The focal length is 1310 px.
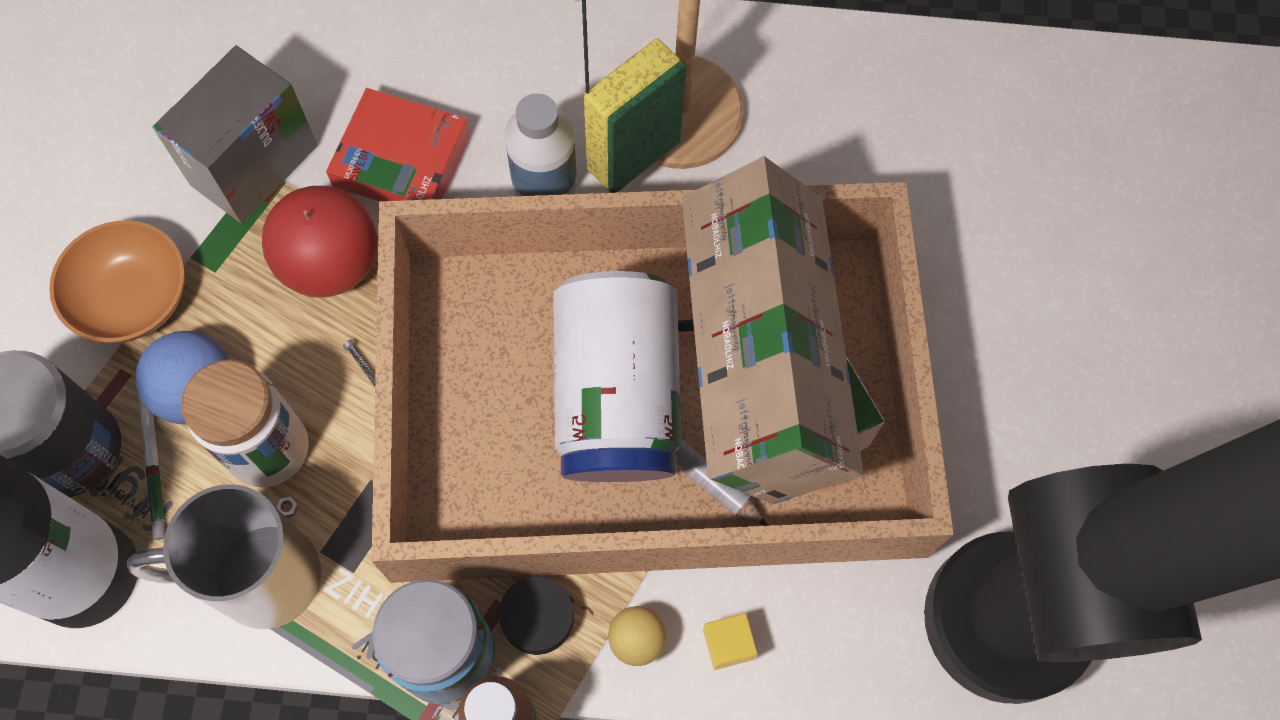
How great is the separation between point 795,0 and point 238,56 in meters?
1.346

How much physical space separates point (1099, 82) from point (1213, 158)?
10.8cm

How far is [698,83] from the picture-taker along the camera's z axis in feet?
3.431

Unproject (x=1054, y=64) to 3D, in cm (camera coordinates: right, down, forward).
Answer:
(34.1, -24.3, 107.4)

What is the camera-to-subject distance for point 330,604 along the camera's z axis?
35.81 inches

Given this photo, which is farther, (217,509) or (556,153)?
(556,153)

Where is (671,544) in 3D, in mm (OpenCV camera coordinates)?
(21, 120, 852)

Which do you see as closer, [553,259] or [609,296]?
[609,296]

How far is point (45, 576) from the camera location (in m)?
0.789

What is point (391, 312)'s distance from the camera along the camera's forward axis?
905 millimetres

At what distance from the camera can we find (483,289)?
0.990 m

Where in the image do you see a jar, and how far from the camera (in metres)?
(433, 641), 0.796 metres

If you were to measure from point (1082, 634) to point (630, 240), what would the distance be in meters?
0.452

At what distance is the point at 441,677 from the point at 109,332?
388 millimetres

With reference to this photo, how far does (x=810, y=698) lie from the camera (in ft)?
2.936

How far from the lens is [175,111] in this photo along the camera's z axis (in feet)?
3.081

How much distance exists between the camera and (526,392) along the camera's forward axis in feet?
3.158

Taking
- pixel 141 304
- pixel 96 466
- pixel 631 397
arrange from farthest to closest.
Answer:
pixel 141 304 → pixel 96 466 → pixel 631 397

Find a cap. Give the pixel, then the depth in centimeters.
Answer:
(536, 615), 88.8 centimeters
